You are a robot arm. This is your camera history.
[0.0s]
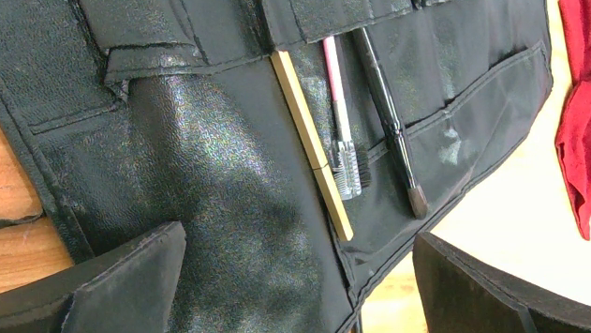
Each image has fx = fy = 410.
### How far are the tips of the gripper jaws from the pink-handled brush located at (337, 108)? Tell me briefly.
Around 0.081 m to the pink-handled brush located at (337, 108).

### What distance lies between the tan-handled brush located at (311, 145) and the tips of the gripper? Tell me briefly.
Looks like 0.054 m.

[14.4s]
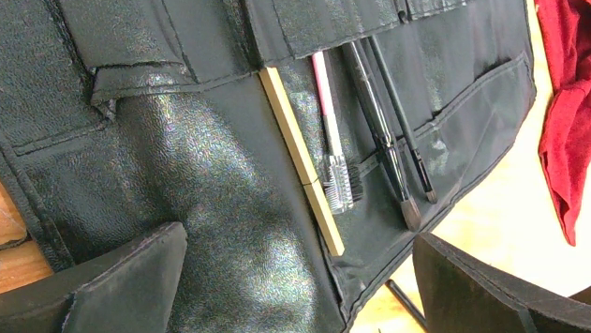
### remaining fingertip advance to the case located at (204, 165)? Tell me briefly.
0.025 m.

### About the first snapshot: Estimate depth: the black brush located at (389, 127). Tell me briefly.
I'd estimate 0.228 m.

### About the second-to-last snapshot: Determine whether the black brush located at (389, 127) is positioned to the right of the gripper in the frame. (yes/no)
yes

